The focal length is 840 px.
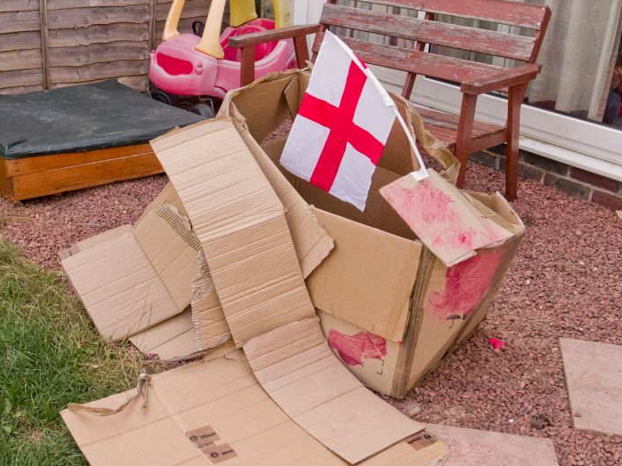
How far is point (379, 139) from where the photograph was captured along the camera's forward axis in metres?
2.60

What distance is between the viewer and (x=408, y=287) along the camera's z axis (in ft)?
8.12

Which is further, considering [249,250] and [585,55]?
[585,55]

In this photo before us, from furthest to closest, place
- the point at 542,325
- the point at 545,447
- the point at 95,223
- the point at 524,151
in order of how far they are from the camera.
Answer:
the point at 524,151 > the point at 95,223 > the point at 542,325 > the point at 545,447

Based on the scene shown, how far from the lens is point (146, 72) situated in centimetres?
541

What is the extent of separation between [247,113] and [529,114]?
6.04 ft

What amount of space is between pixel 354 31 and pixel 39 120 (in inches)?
81.3

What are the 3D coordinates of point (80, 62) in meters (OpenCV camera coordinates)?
(-1.39, -1.03, 5.10)

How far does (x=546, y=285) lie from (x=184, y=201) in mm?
1624

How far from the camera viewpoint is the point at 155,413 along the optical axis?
2470mm

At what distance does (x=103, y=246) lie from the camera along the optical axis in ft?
10.3

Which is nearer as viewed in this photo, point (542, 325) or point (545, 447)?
point (545, 447)

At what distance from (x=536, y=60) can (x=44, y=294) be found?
2485 millimetres

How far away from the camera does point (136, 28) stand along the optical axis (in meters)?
5.26

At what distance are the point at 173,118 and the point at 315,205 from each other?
1.54 meters

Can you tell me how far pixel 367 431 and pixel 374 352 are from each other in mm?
289

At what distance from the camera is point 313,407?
252 centimetres

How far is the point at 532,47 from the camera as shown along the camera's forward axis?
3830 millimetres

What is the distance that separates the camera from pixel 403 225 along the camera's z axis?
3040 mm

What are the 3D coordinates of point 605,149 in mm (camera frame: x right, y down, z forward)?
(1401, -394, 4130)

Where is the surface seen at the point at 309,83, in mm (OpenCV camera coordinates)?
(-7, -502, 2865)

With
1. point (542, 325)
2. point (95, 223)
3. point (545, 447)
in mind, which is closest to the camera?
point (545, 447)
